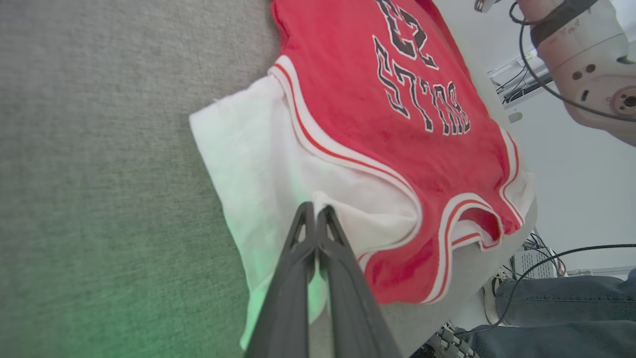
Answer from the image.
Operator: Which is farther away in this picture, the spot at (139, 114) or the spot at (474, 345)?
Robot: The spot at (474, 345).
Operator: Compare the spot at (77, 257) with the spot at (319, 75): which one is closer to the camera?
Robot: The spot at (77, 257).
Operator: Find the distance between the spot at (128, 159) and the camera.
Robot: Around 8.9 cm.
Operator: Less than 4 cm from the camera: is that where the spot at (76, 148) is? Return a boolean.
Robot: False
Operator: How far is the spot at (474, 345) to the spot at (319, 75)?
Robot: Around 66.4 cm.
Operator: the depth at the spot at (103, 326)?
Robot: Around 7.7 cm.
